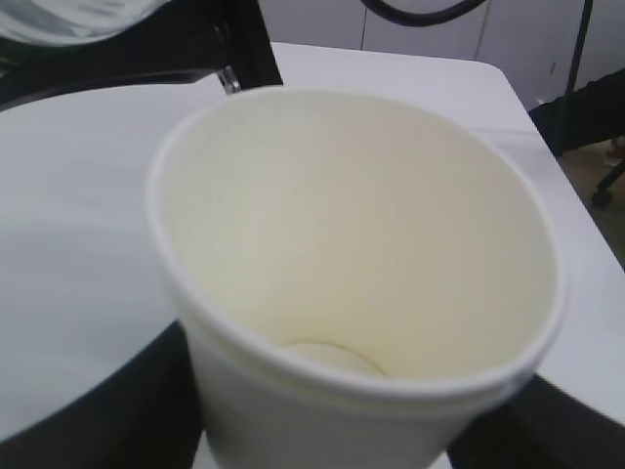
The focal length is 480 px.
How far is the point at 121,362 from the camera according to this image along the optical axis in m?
0.214

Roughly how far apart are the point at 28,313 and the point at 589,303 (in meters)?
0.287

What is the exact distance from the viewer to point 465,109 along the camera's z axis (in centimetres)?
46.6

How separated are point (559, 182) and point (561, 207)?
0.037 metres

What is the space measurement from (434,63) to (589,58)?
4.412 ft

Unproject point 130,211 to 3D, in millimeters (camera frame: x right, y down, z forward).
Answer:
(-115, -4, 303)

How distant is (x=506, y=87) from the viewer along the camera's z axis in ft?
1.716

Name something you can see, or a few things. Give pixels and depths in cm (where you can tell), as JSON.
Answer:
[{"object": "chair wheel", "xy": [601, 198], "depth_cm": 168.1}, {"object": "cup", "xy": [352, 275]}]

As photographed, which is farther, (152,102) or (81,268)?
(152,102)

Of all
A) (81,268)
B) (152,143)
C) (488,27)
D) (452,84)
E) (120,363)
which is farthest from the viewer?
(488,27)

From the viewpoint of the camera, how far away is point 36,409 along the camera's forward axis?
19.1 cm

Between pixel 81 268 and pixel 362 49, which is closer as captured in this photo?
pixel 81 268

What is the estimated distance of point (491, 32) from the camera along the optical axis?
157.9 centimetres

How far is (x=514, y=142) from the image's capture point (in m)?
0.415

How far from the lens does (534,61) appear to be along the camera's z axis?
166.0cm

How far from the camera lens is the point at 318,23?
4.986 feet

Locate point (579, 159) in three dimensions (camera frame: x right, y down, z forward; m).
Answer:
(1.071, -0.236, 1.945)

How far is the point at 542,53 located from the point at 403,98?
1.419 meters
